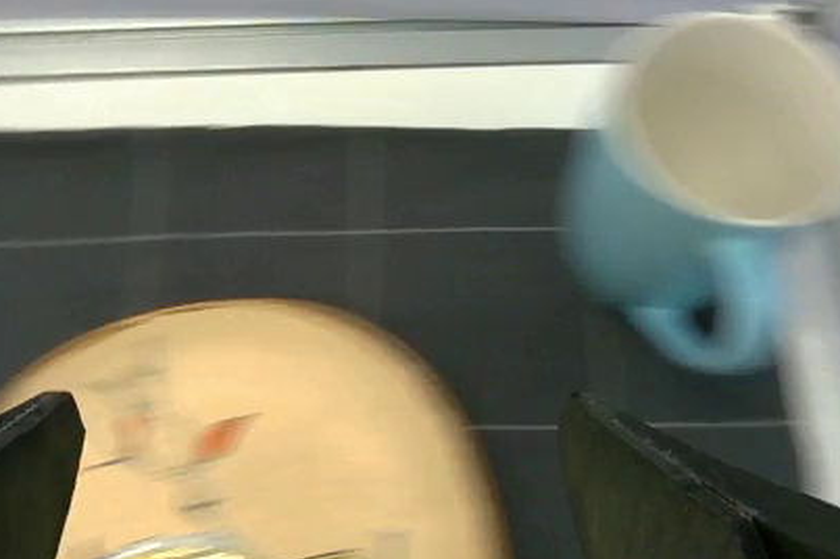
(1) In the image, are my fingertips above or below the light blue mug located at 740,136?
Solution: Below
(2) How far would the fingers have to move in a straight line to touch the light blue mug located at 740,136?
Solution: Approx. 21.3 centimetres
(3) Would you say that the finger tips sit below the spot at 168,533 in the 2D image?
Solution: No
